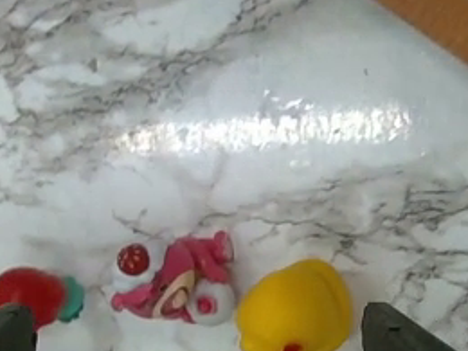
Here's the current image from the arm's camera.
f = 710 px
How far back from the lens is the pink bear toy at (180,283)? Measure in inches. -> 11.7 inches
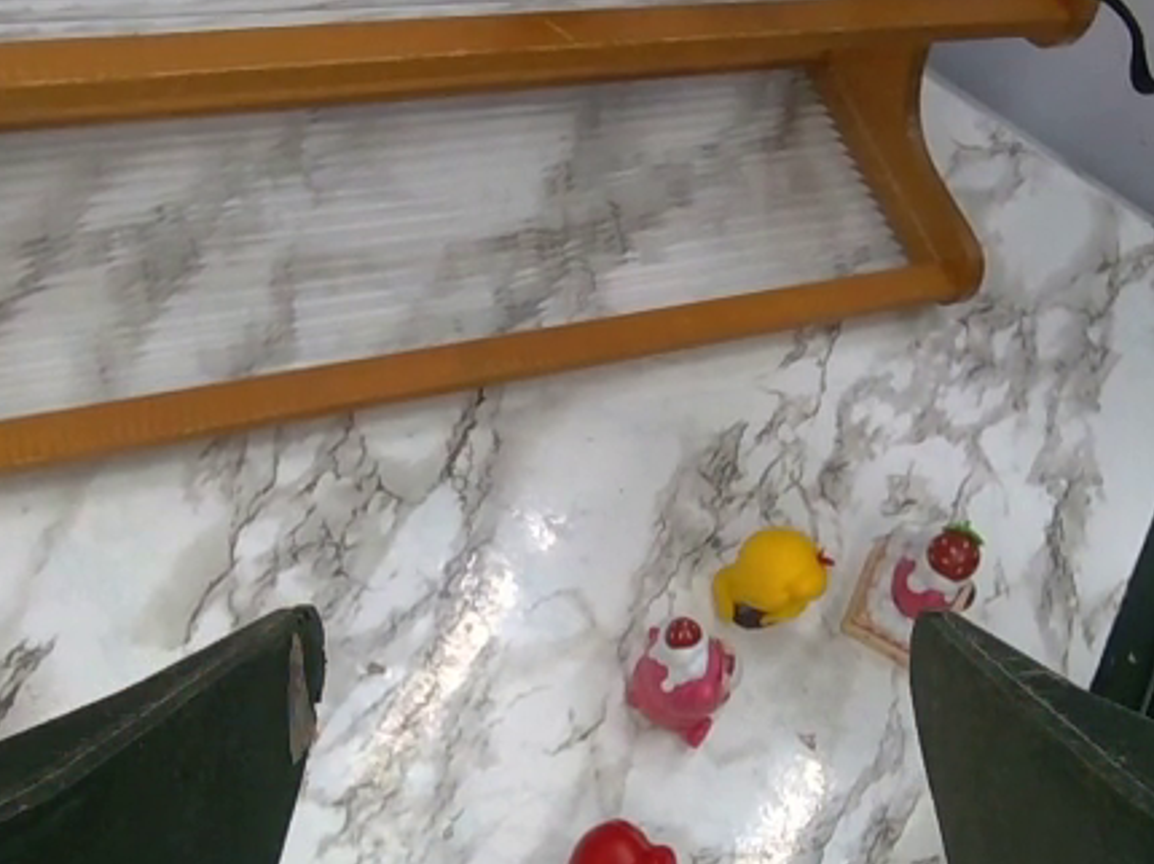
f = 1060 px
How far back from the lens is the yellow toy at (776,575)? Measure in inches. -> 16.7 inches
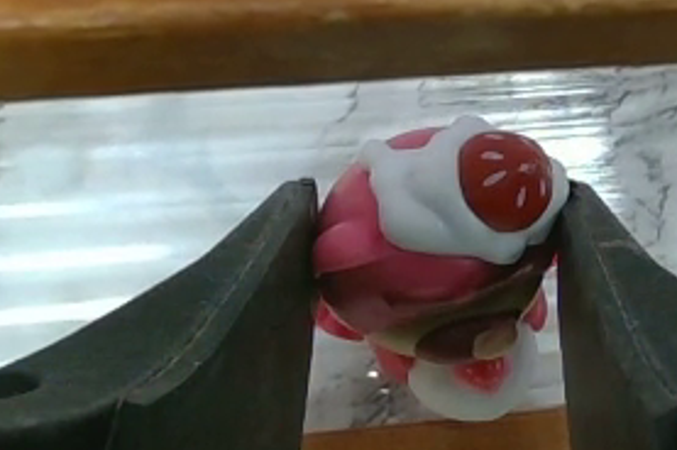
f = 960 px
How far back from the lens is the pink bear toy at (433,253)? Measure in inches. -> 4.9 inches
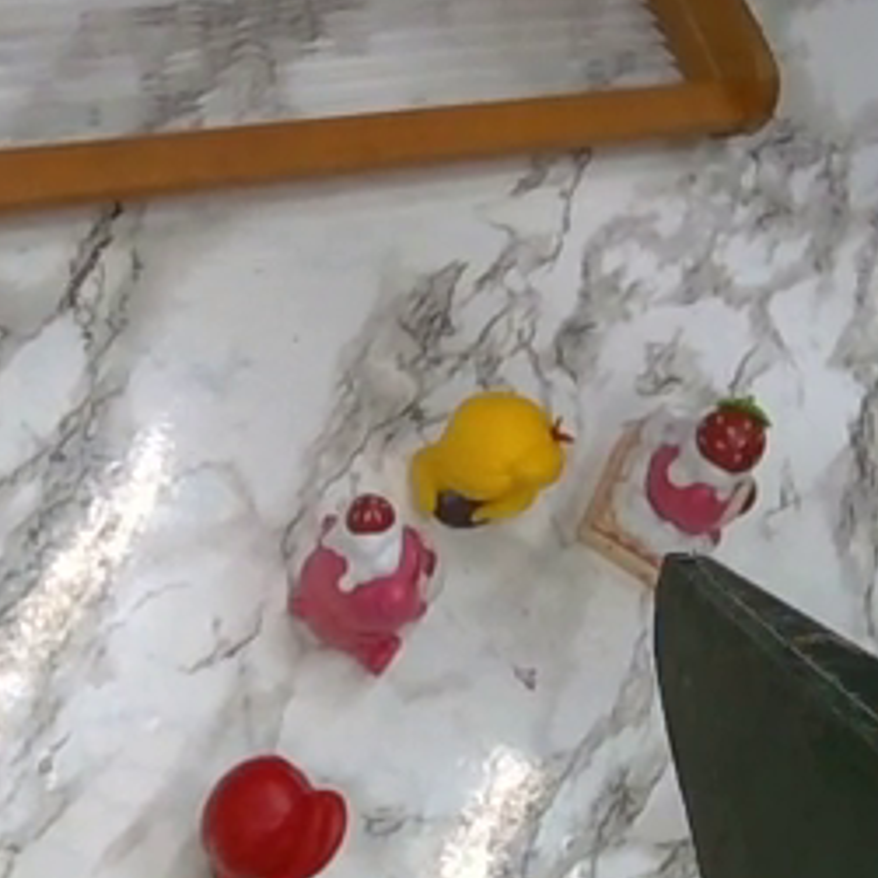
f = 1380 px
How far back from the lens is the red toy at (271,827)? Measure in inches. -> 14.0 inches
